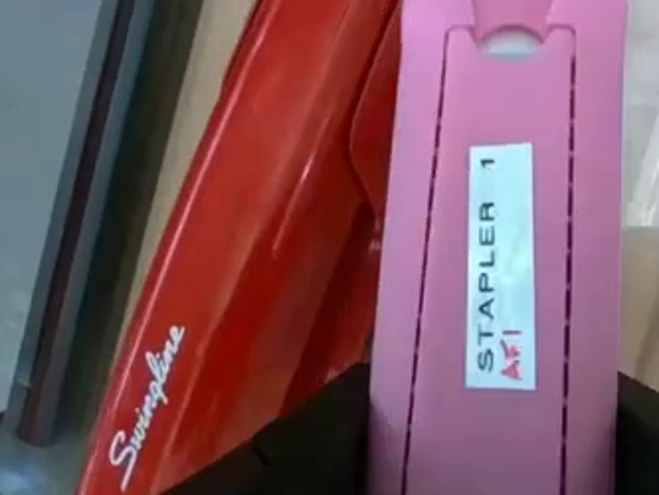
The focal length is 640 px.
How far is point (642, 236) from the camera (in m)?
0.169
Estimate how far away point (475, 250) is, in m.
0.086
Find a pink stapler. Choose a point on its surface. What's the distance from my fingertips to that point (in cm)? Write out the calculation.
Where the fingertips would meet: pixel (477, 391), depth: about 11.0 cm
Pink stapler: pixel (493, 274), depth: about 8.5 cm
Ahead = object depth - fingertip depth = 8.5 - 11.0 = -2.5 cm
Right of the fingertips: about 0.0 cm
Down from the fingertips: about -2.0 cm
Straight-line distance = sqrt(ahead^2 + right^2 + down^2) = sqrt((-2.5)^2 + 0.0^2 + (-2.0)^2) = 3.2 cm
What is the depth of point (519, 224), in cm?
8.6
